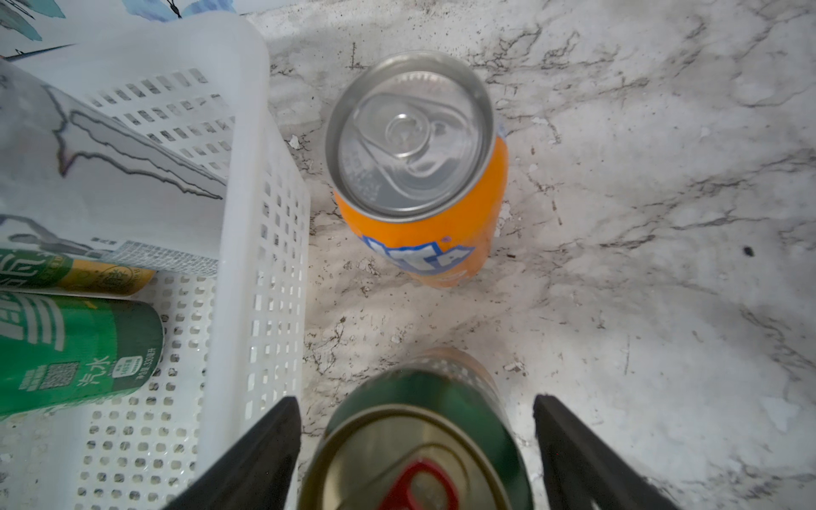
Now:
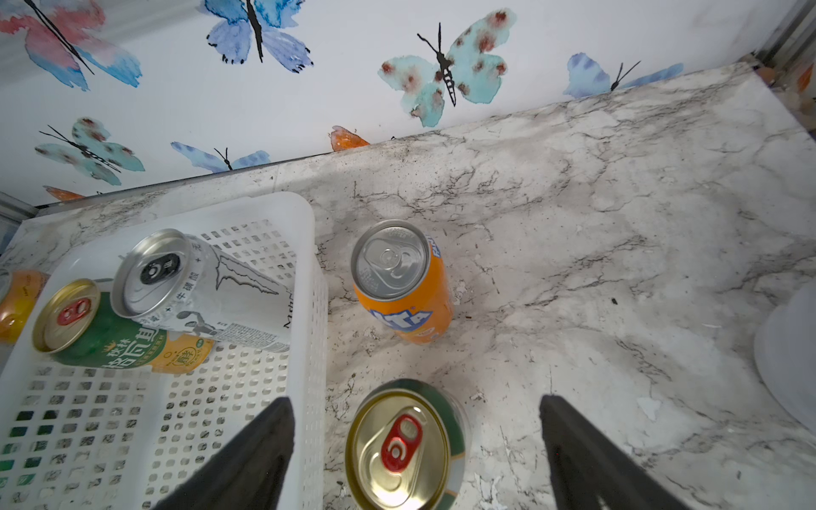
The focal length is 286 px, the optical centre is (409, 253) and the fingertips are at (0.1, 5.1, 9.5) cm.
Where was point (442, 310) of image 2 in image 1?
[484, 245]
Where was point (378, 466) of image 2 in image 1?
out of view
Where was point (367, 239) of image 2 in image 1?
[363, 95]
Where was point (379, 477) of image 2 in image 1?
out of view
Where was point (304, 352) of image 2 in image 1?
[243, 286]
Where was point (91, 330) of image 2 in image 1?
out of view
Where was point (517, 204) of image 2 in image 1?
[606, 88]
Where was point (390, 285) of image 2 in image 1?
[405, 191]
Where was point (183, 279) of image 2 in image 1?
out of view
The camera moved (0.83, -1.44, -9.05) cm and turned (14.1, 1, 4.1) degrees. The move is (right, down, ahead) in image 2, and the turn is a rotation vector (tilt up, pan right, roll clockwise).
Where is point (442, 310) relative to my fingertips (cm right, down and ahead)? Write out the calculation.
Same point in image 1: (484, 245)
Lens distortion: small
With the camera's turn undone = (484, 245) rotated by (-14.1, -1, -4.1) degrees = (482, 311)
Parallax in x = 482 - 442 = 40 px
Pixels from centre = 482 - 409 = 73 px
Depth = (focal length * move right - pixels from centre * move ahead) / parallax = (286 * 0.83 - 73 * (-9.05)) / 40 = (237.38 - (-660.65)) / 40 = 898.03 / 40 = 22.5 cm
Right of the camera: about 2.6 cm
Down from the camera: about 4.1 cm
Offset = (right, down, depth) - fingertips = (2.6, 4.1, 22.5) - (0.1, 5.1, 9.5) = (2.5, -1.0, 13.0) cm
Between the fingers? no
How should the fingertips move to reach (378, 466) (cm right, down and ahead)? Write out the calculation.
Same point in image 1: out of view, so can't triangulate
Depth: about 14.0 cm
Right of the camera: about -1.5 cm
Down from the camera: about 9.8 cm
Offset = (right, down, depth) - fingertips = (-1.5, 9.8, 14.0) - (0.1, 5.1, 9.5) = (-1.6, 4.7, 4.5) cm
Between the fingers? no
